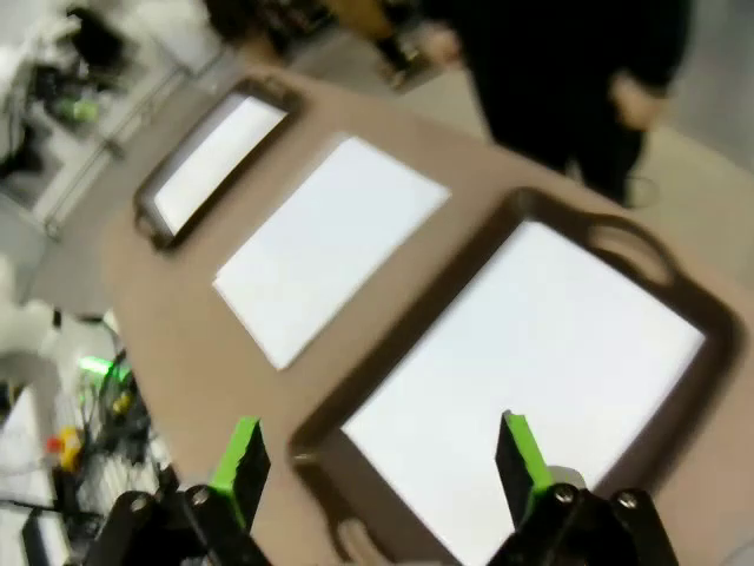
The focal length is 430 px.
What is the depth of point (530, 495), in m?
0.092
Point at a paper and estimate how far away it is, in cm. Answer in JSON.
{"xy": [362, 203], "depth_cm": 54.8}
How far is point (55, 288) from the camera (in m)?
2.915
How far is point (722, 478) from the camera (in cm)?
25.4
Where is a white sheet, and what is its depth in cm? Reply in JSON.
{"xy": [252, 118], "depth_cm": 76.8}
